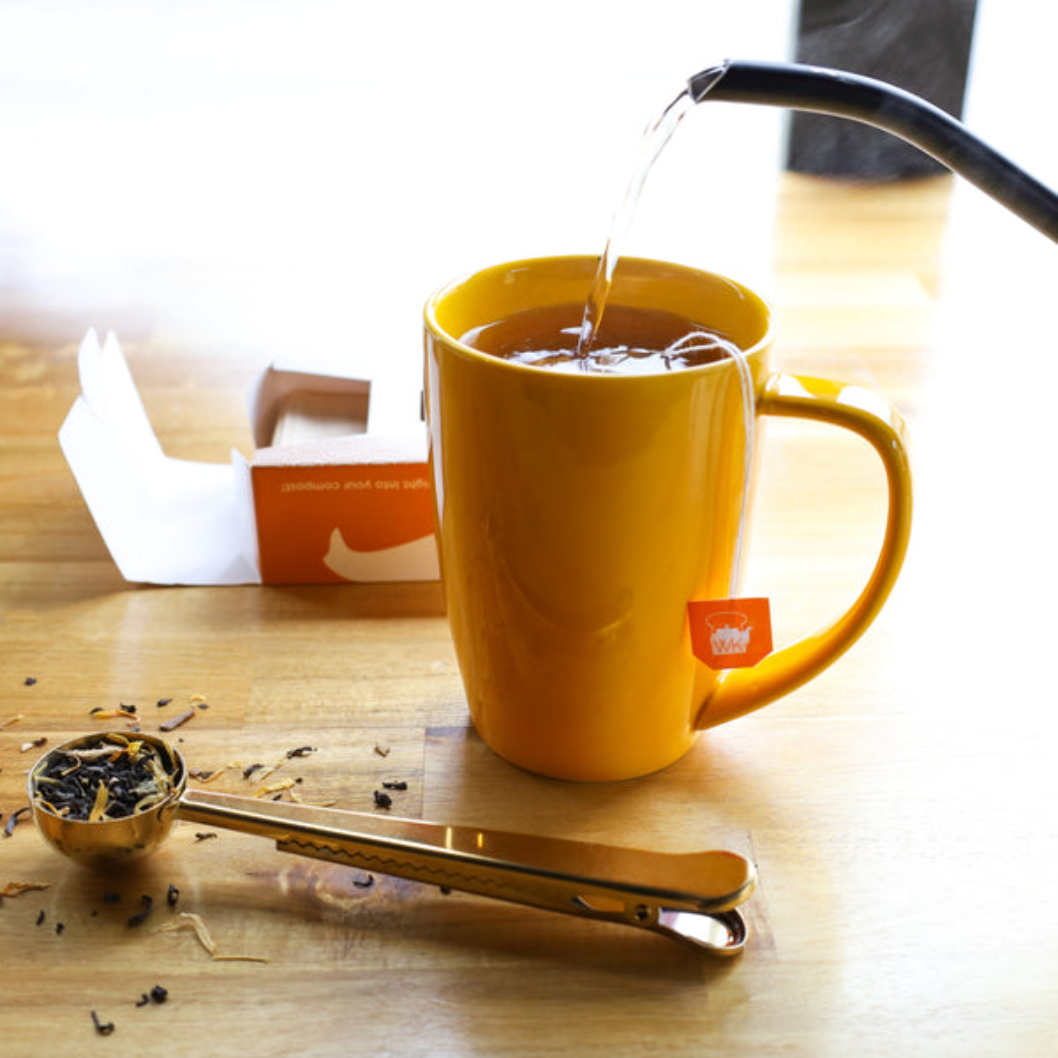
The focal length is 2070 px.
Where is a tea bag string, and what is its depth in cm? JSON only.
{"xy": [746, 424], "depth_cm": 50.8}
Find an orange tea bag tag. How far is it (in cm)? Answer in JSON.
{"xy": [730, 632], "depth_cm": 52.6}
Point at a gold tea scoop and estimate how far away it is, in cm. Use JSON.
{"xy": [420, 850], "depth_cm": 50.2}
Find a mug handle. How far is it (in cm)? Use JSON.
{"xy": [889, 561], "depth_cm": 51.8}
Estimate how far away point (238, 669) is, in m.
0.593
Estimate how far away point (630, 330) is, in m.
0.551
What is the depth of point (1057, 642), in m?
0.609
